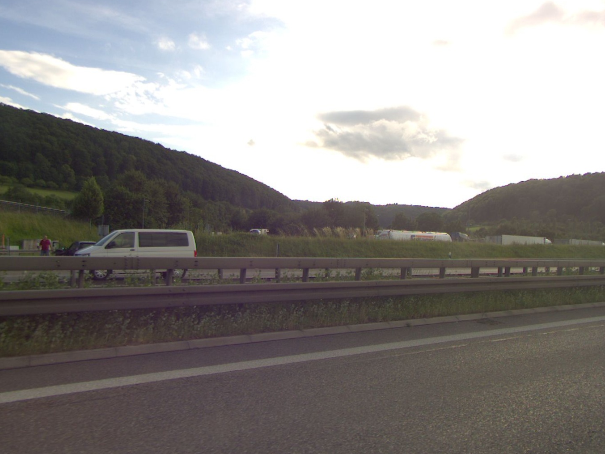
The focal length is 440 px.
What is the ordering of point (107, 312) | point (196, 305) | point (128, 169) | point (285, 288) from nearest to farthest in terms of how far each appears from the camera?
1. point (107, 312)
2. point (196, 305)
3. point (285, 288)
4. point (128, 169)

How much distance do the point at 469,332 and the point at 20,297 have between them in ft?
23.0

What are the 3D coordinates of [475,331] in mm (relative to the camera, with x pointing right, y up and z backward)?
(3070, -1796, -8028)

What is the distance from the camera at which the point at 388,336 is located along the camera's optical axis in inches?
288

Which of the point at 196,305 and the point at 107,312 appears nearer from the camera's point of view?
the point at 107,312

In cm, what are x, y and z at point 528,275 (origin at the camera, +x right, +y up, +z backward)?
(608, -128, -1230)

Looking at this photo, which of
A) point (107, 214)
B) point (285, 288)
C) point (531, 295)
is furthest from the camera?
point (107, 214)

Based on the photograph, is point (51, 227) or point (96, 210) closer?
point (51, 227)

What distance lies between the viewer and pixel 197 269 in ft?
26.4

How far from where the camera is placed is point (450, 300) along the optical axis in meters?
10.1

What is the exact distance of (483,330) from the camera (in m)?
8.09

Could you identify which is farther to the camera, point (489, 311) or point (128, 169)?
point (128, 169)

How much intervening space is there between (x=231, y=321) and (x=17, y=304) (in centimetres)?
298

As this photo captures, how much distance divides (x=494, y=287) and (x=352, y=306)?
16.9 feet

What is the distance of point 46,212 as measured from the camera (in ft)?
171

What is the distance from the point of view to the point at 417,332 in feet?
25.3

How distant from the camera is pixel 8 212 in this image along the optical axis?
153ft

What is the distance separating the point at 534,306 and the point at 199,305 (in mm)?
8590

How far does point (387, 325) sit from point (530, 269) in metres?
6.92

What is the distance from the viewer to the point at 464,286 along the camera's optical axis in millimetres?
10858

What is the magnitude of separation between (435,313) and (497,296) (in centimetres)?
293

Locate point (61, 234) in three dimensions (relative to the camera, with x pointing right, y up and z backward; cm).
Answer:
(-2843, -78, -5020)

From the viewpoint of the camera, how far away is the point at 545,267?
14.3 meters
